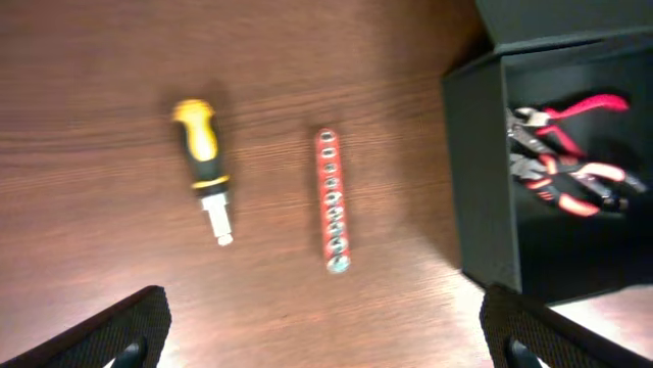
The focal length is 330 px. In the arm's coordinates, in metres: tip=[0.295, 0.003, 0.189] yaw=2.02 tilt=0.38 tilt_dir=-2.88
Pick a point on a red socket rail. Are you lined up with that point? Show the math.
Red socket rail: pixel (331, 199)
Where the gripper would land: (309, 203)
Error right in the image ≈ 0.018 m
Error up in the image ≈ 0.005 m
Image right, in the arm's axes = (cos(yaw), sin(yaw)) = (cos(2.02), sin(2.02)) = (-0.434, 0.901)
Image up, in the arm's axes = (-sin(yaw), cos(yaw)) = (-0.901, -0.434)
Move = error right × image right + error up × image up = 0.018 × (-0.434, 0.901) + 0.005 × (-0.901, -0.434) = (-0.012, 0.014) m
New position = tip + move = (0.295, 0.003) + (-0.012, 0.014) = (0.283, 0.017) m
Distance to move = √((-0.012)² + 0.014²) = 0.018 m
Lined up (within 0.02 m)? 0.018 < 0.02, so yes
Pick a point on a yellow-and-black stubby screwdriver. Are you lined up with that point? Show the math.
Yellow-and-black stubby screwdriver: pixel (204, 163)
Where the gripper would land: (309, 203)
Error right in the image ≈ -0.081 m
Error up in the image ≈ 0.036 m
Image right, in the arm's axes = (cos(yaw), sin(yaw)) = (cos(2.02), sin(2.02)) = (-0.434, 0.901)
Image up, in the arm's axes = (-sin(yaw), cos(yaw)) = (-0.901, -0.434)
Move = error right × image right + error up × image up = -0.081 × (-0.434, 0.901) + 0.036 × (-0.901, -0.434) = (0.003, -0.089) m
New position = tip + move = (0.295, 0.003) + (0.003, -0.089) = (0.298, -0.086) m
Distance to move = √(0.003² + (-0.089)²) = 0.089 m
Lined up (within 0.02 m)? 0.089 ≥ 0.02, so no
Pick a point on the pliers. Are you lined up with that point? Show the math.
Pliers: pixel (566, 142)
Where the gripper would land: (309, 203)
Error right in the image ≈ 0.229 m
Error up in the image ≈ 0.057 m
Image right, in the arm's axes = (cos(yaw), sin(yaw)) = (cos(2.02), sin(2.02)) = (-0.434, 0.901)
Image up, in the arm's axes = (-sin(yaw), cos(yaw)) = (-0.901, -0.434)
Move = error right × image right + error up × image up = 0.229 × (-0.434, 0.901) + 0.057 × (-0.901, -0.434) = (-0.151, 0.182) m
New position = tip + move = (0.295, 0.003) + (-0.151, 0.182) = (0.144, 0.185) m
Distance to move = √((-0.151)² + 0.182²) = 0.236 m
Lined up (within 0.02 m)? 0.236 ≥ 0.02, so no
